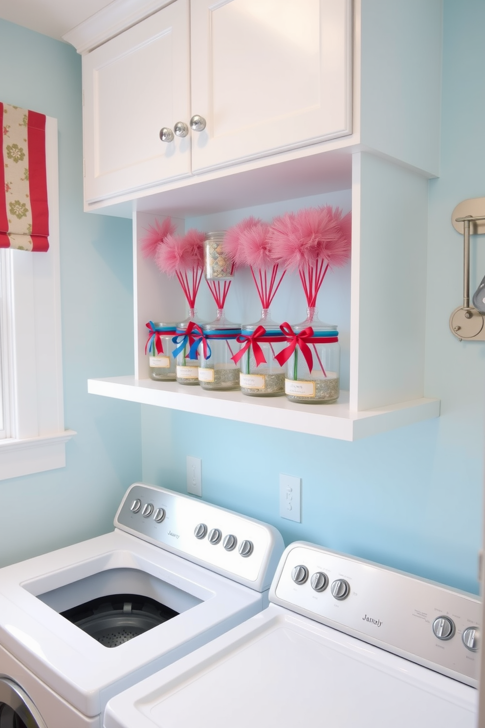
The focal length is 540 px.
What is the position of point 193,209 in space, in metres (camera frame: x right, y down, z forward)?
(-0.14, -0.44, 1.55)

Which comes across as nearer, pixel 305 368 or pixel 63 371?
pixel 305 368

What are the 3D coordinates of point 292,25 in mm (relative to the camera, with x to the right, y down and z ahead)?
(92, -624, 1000)

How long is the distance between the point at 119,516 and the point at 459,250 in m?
1.29

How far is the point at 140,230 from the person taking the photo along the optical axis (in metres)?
1.58

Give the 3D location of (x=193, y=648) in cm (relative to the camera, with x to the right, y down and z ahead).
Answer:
(-11, 61, 117)

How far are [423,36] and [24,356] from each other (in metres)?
1.30

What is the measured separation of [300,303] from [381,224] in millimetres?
418

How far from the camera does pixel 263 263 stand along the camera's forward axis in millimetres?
1288

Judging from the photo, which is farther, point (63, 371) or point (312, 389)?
point (63, 371)

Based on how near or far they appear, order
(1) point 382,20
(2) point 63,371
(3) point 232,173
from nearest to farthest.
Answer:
1. (1) point 382,20
2. (3) point 232,173
3. (2) point 63,371

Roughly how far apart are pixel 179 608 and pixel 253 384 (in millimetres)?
683

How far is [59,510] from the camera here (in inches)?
67.8

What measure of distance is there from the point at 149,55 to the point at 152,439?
121cm

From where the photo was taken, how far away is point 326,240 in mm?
1129

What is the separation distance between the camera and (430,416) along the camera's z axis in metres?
1.17

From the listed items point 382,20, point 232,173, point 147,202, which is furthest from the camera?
point 147,202

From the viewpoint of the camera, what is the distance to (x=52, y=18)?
1.49 meters

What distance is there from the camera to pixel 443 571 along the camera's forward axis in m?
1.20

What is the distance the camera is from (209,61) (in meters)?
1.15

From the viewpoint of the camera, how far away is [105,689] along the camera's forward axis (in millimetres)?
1020

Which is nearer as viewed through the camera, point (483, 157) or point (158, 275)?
point (483, 157)

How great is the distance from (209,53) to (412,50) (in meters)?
0.42
